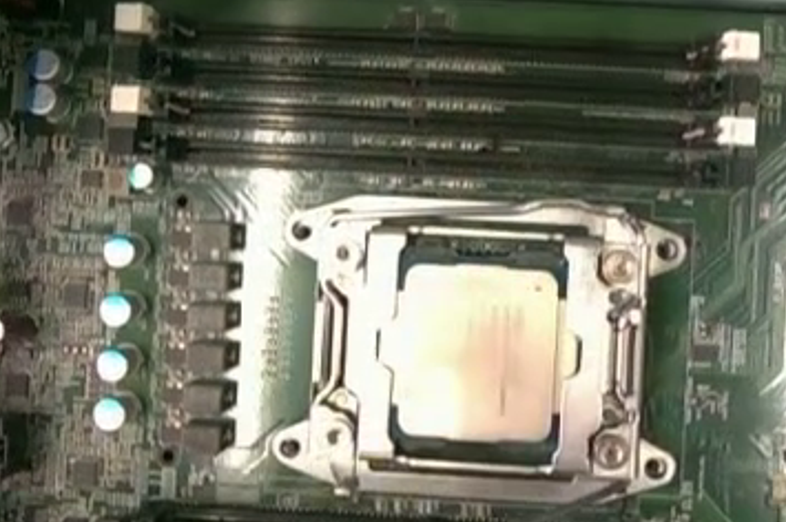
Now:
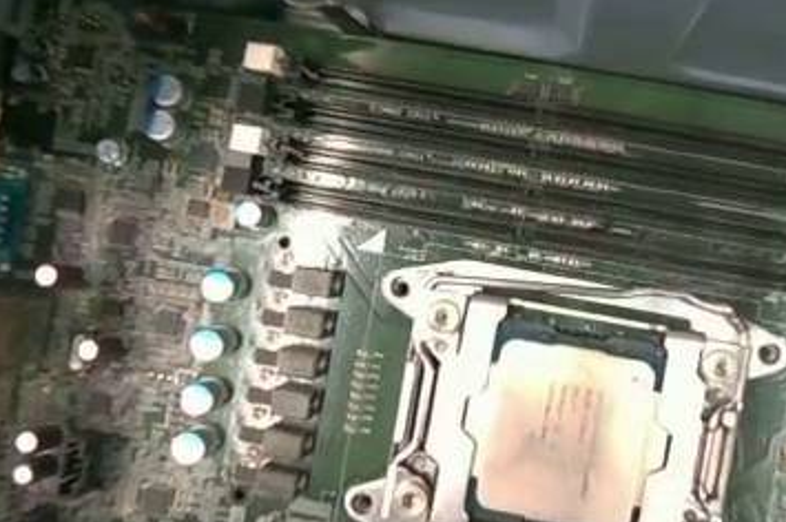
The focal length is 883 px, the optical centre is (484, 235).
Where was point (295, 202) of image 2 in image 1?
[188, 160]
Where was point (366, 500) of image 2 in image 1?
[294, 444]
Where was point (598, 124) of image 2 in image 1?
[475, 47]
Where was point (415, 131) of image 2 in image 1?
[297, 75]
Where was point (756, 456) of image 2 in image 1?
[666, 350]
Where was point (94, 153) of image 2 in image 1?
out of view
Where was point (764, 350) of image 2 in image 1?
[662, 246]
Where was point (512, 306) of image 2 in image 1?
[412, 234]
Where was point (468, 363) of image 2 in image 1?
[375, 296]
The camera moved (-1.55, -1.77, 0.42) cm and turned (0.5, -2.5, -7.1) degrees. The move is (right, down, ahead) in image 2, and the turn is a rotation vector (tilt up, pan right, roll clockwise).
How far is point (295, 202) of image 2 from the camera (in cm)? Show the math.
In image 1: (188, 160)
Lens distortion: small
Corrected for the turn = (188, 160) rotated by (-0.5, 2.5, 7.1) degrees = (241, 136)
Shift in y = 136 - 202 = -66 px
Pixels from centre = 136 - 235 = -99 px
Depth = (focal length × move down - pixels from centre × move ahead) / shift = (883 × (-1.77) - (-99) × 0.42) / (-66) = (-1562.91 - (-41.58)) / (-66) = -1521.33 / (-66) = 23.1 cm
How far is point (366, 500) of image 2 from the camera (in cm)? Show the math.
In image 1: (294, 444)
Lens distortion: small
Corrected for the turn = (294, 444) rotated by (-0.5, 2.5, 7.1) degrees = (309, 428)
Shift in y = 428 - 500 = -72 px
Pixels from centre = 428 - 235 = 193 px
Depth = (focal length × move down - pixels from centre × move ahead) / shift = (883 × (-1.77) - 193 × 0.42) / (-72) = (-1562.91 - 81.06) / (-72) = -1643.97 / (-72) = 22.8 cm
